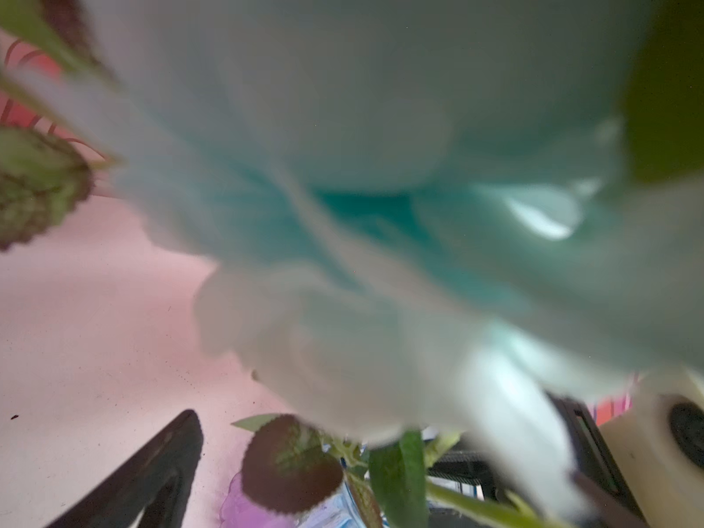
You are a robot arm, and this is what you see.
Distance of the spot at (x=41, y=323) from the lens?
Its depth is about 11.2 in.

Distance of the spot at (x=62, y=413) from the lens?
Its depth is about 10.1 in.

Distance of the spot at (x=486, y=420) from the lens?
Its depth is about 3.4 in.

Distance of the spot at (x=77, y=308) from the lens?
Its depth is about 12.2 in.

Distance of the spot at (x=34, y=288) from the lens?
Its depth is about 11.8 in.

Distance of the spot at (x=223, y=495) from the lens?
Its depth is about 11.2 in.

